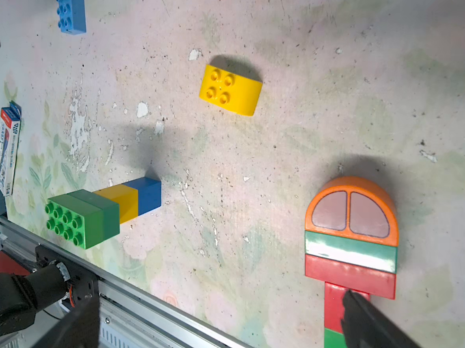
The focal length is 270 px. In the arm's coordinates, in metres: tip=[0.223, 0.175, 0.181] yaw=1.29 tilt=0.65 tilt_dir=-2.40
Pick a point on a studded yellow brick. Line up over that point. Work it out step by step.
Studded yellow brick: pixel (230, 91)
Where the gripper would land: (311, 202)
Error right in the image ≈ -0.080 m
Error up in the image ≈ 0.083 m
Image right, in the arm's axes = (cos(yaw), sin(yaw)) = (cos(1.29), sin(1.29)) = (0.277, 0.961)
Image up, in the arm's axes = (-sin(yaw), cos(yaw)) = (-0.961, 0.277)
Move = error right × image right + error up × image up = -0.080 × (0.277, 0.961) + 0.083 × (-0.961, 0.277) = (-0.102, -0.054) m
Goal = tip + move = (0.223, 0.175) + (-0.102, -0.054) = (0.121, 0.121) m
Distance to move = √((-0.102)² + (-0.054)²) = 0.115 m
Lined up to begin with (within 0.02 m)? 0.115 ≥ 0.02, so no
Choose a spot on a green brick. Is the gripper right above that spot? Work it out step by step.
Green brick: pixel (109, 207)
Where the gripper would land: (311, 202)
Error right in the image ≈ -0.179 m
Error up in the image ≈ -0.023 m
Image right, in the arm's axes = (cos(yaw), sin(yaw)) = (cos(1.29), sin(1.29)) = (0.277, 0.961)
Image up, in the arm's axes = (-sin(yaw), cos(yaw)) = (-0.961, 0.277)
Move = error right × image right + error up × image up = -0.179 × (0.277, 0.961) + (-0.023) × (-0.961, 0.277) = (-0.027, -0.178) m
Goal = tip + move = (0.223, 0.175) + (-0.027, -0.178) = (0.196, -0.003) m
Distance to move = √((-0.027)² + (-0.178)²) = 0.180 m
Lined up (within 0.02 m)? 0.180 ≥ 0.02, so no
